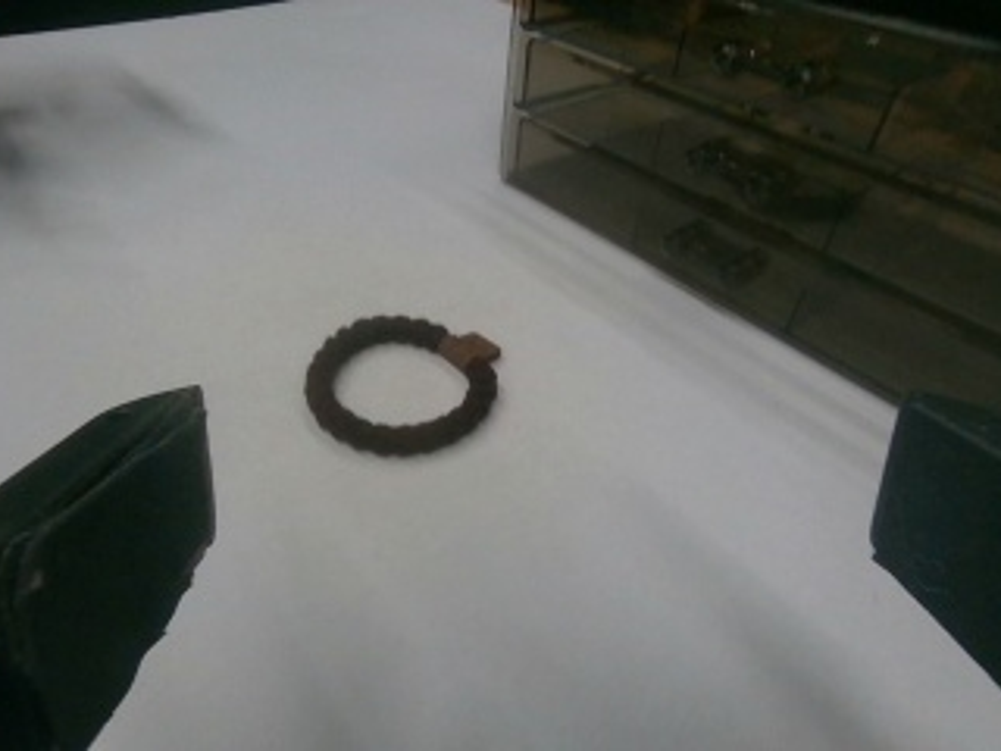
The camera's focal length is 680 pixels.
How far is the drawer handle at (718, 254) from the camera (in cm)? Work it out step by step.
Real size ≈ 3.4 cm
Opposite edges: (675, 232), (755, 274)
Apparent size = √((755 − 675)² + (274 − 232)²) = 90 px
Distance from the camera = focal length × real size ÷ apparent size = 680 × 3.4 ÷ 90 = 25.7 cm
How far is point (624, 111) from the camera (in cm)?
25.9
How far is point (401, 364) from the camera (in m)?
0.226
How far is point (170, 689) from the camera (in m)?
0.145
